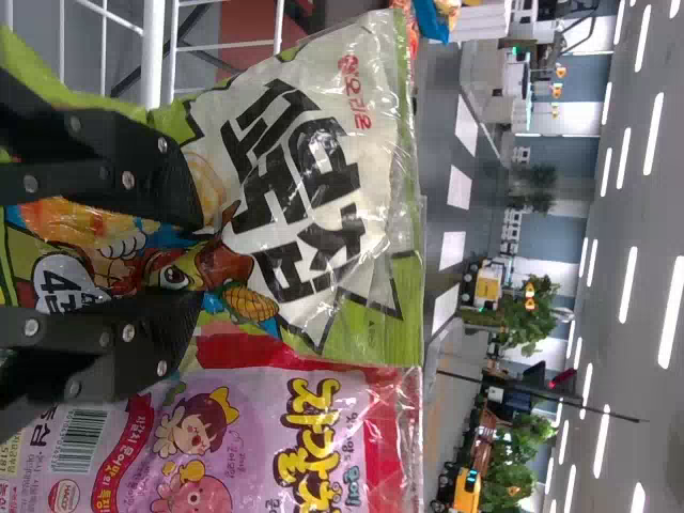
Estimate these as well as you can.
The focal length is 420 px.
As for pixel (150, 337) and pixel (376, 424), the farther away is pixel (376, 424).
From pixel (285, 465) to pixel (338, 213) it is 11.6 cm.
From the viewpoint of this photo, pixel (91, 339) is 11.3 cm away.
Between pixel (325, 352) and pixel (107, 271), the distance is 10.3 cm.
